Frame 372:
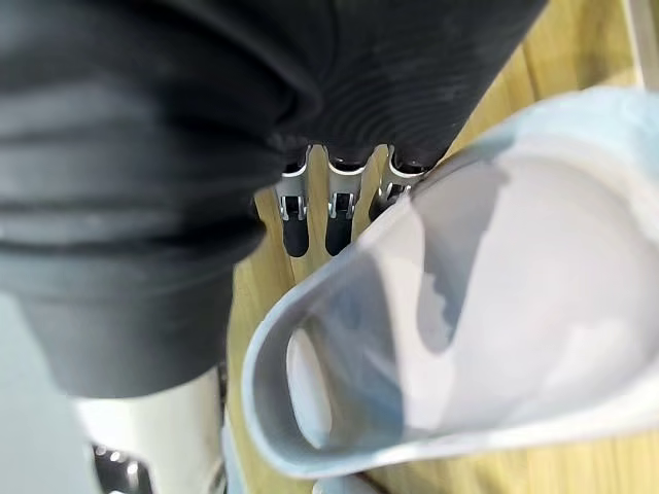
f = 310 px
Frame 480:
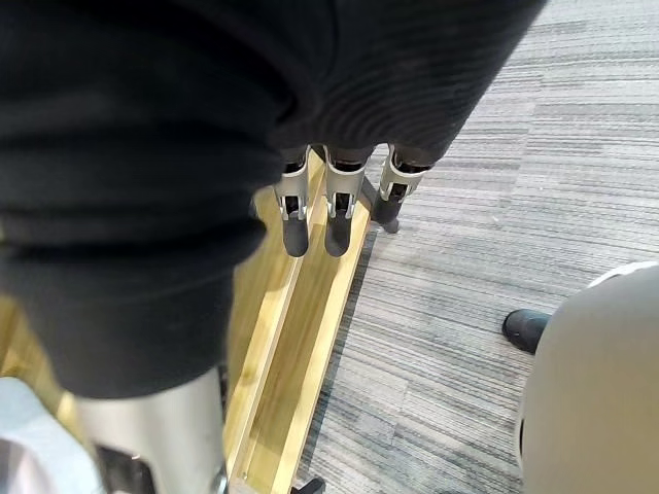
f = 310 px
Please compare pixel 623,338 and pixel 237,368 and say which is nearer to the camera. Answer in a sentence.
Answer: Measured from the camera, the closer of pixel 623,338 and pixel 237,368 is pixel 623,338.
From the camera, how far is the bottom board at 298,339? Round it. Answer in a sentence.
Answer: From the viewpoint of this photo, the bottom board at 298,339 is 54 cm away.
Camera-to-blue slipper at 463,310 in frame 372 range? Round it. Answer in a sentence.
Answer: The blue slipper at 463,310 in frame 372 lies at roughly 11 cm from the camera.
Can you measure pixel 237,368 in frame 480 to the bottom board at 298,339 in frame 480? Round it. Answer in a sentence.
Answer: Measured point to point, pixel 237,368 in frame 480 and the bottom board at 298,339 in frame 480 are 17 cm apart.
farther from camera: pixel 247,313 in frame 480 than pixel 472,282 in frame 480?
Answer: No.
